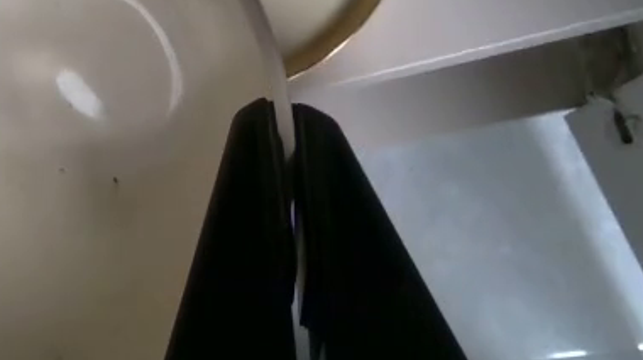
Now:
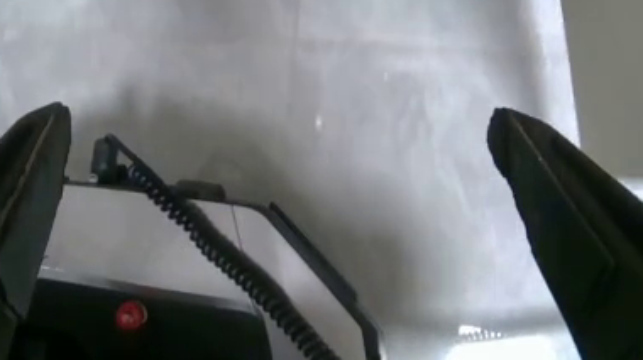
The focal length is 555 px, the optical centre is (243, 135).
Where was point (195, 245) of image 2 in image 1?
out of view
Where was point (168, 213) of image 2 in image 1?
out of view
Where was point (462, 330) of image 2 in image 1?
out of view
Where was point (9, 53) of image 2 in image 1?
hidden
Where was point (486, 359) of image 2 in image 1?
out of view
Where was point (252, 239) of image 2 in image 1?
out of view
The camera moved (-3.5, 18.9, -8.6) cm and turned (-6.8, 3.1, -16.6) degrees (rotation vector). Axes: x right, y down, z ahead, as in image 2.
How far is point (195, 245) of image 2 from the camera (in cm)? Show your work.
Same point in image 1: out of view, so can't triangulate
Depth by eye ≈ 50.7 cm
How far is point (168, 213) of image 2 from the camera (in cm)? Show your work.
Same point in image 1: out of view, so can't triangulate
Depth by eye ≈ 51.3 cm
